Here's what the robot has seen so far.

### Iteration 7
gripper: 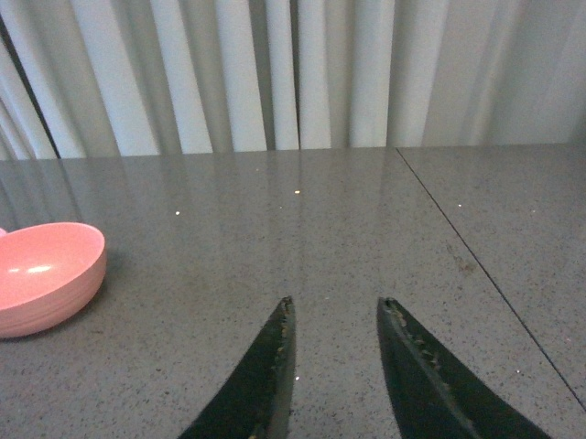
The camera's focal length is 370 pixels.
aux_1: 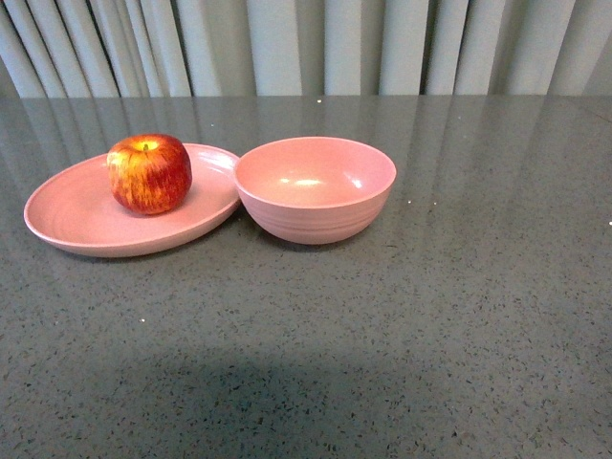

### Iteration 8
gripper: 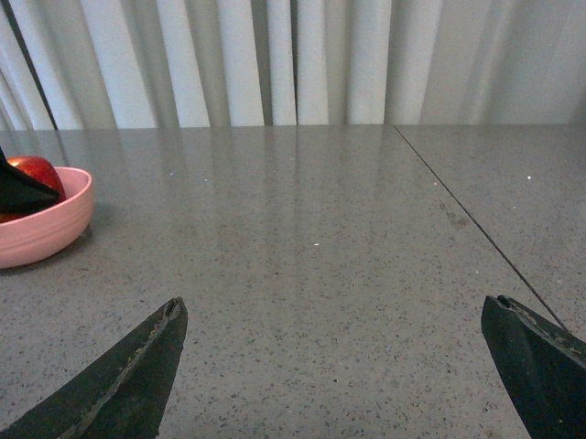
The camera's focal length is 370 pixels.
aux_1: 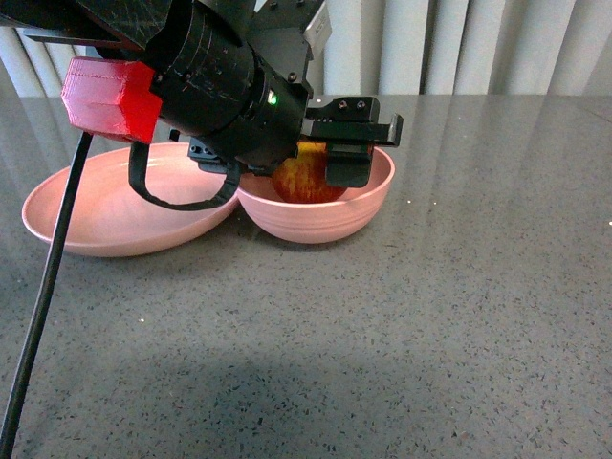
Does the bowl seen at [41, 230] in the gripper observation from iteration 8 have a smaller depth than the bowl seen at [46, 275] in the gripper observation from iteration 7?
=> Yes.

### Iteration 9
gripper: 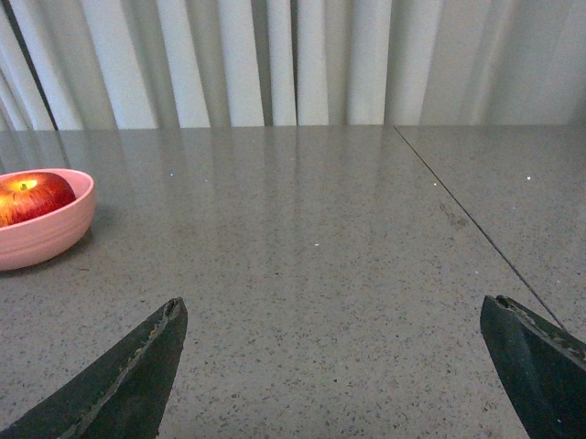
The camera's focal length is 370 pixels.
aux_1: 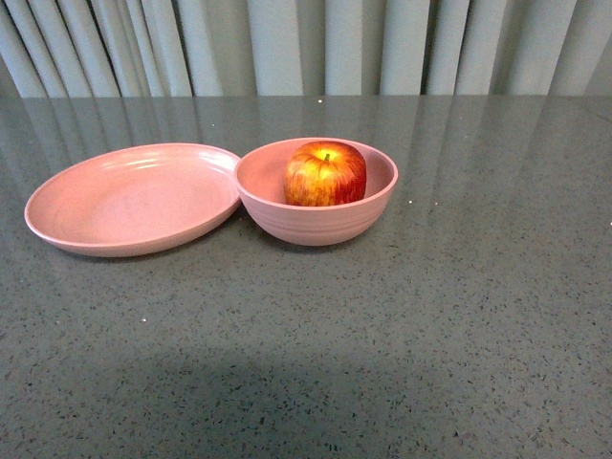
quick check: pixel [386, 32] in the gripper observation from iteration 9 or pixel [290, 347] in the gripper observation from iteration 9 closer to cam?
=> pixel [290, 347] in the gripper observation from iteration 9
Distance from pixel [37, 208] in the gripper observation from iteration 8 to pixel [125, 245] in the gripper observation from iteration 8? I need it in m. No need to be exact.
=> 0.08
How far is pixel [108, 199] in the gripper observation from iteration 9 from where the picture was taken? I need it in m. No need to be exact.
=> 0.45
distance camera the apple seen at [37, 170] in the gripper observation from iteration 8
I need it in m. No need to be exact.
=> 0.34
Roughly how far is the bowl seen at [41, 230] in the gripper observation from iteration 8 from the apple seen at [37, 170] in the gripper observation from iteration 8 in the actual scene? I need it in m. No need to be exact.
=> 0.08
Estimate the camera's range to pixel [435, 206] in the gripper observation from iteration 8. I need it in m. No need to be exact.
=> 0.42
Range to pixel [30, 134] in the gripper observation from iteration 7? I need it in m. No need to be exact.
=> 0.71
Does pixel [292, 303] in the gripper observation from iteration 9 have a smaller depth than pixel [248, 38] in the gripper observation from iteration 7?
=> Yes.
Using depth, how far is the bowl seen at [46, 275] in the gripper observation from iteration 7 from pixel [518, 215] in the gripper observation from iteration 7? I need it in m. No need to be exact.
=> 0.57
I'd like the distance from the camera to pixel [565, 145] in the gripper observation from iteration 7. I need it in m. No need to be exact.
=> 0.70
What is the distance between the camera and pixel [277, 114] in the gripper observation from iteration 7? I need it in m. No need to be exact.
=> 0.70
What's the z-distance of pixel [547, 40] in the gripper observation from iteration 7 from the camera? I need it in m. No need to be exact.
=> 0.65
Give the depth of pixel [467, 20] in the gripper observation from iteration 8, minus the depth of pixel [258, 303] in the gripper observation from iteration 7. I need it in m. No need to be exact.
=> 0.31
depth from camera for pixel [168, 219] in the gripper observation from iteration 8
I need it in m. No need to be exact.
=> 0.40
